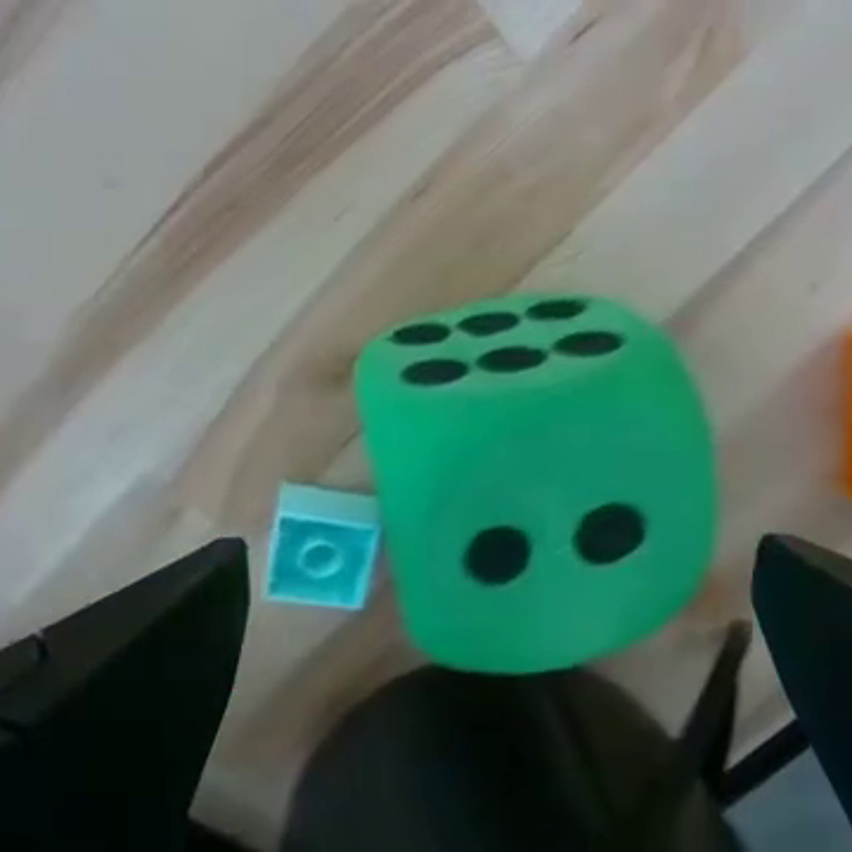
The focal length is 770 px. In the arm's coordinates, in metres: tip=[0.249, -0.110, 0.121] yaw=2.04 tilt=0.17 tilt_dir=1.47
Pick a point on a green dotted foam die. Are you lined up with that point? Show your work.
Green dotted foam die: at (528, 394)
Going straight down, the gripper lands at: (454, 428)
Offset right in the image ≈ 0.015 m
Offset up in the image ≈ 0.006 m
Image right, in the arm's axes = (cos(yaw), sin(yaw)) = (cos(2.04), sin(2.04)) = (-0.452, 0.892)
Image up, in the arm's axes = (-sin(yaw), cos(yaw)) = (-0.892, -0.452)
Move = offset right × image right + offset up × image up = 0.015 × (-0.452, 0.892) + 0.006 × (-0.892, -0.452) = (-0.012, 0.011) m
New position = tip + move = (0.249, -0.110) + (-0.012, 0.011) = (0.237, -0.099) m
Distance to move = √((-0.012)² + 0.011²) = 0.016 m
Lined up (within 0.02 m)? 0.016 < 0.02, so yes
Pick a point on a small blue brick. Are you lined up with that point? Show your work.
Small blue brick: at (323, 554)
Going straight down, the gripper lands at: (454, 428)
Offset right in the image ≈ -0.030 m
Offset up in the image ≈ -0.072 m
Image right, in the arm's axes = (cos(yaw), sin(yaw)) = (cos(2.04), sin(2.04)) = (-0.452, 0.892)
Image up, in the arm's axes = (-sin(yaw), cos(yaw)) = (-0.892, -0.452)
Move = offset right × image right + offset up × image up = -0.030 × (-0.452, 0.892) + (-0.072) × (-0.892, -0.452) = (0.078, 0.006) m
New position = tip + move = (0.249, -0.110) + (0.078, 0.006) = (0.327, -0.104) m
Distance to move = √(0.078² + 0.006²) = 0.078 m
Lined up (within 0.02 m)? 0.078 ≥ 0.02, so no
